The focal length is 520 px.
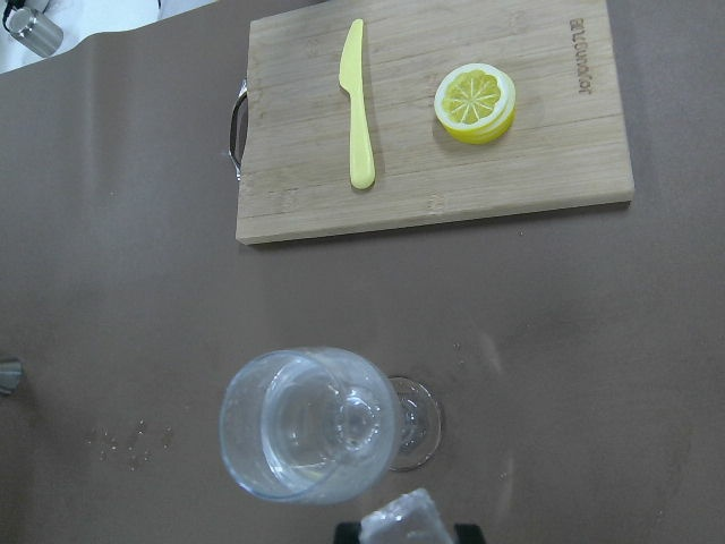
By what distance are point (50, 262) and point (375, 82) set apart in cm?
40.2

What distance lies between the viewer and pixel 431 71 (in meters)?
0.455

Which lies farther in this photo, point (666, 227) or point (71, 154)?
point (71, 154)

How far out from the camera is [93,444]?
493mm

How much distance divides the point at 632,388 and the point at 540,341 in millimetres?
66

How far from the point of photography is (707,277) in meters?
0.359

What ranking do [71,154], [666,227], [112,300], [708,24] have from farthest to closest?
[71,154] → [112,300] → [708,24] → [666,227]

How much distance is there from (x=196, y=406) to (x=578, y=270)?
0.340 metres

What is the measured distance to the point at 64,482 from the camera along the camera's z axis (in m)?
0.493

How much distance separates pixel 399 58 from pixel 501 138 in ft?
0.413

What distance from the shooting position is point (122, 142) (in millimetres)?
583

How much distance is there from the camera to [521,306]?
0.395 m

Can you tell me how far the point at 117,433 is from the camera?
487 mm

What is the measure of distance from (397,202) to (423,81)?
4.43 inches

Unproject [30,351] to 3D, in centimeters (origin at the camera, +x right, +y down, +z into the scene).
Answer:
(-35.1, 8.6, 55.0)

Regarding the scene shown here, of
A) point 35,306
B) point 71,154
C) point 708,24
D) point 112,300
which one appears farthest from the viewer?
point 71,154

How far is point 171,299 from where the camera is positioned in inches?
19.89

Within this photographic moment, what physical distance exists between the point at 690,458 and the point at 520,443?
0.346 ft

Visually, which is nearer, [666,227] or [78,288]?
[666,227]

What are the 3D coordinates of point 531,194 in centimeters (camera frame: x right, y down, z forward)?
(12.8, -5.8, 40.0)

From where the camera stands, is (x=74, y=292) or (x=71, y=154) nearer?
(x=74, y=292)

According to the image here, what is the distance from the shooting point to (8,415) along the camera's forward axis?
1.764 ft

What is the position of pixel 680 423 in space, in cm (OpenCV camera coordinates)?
(20.8, 10.1, 34.3)
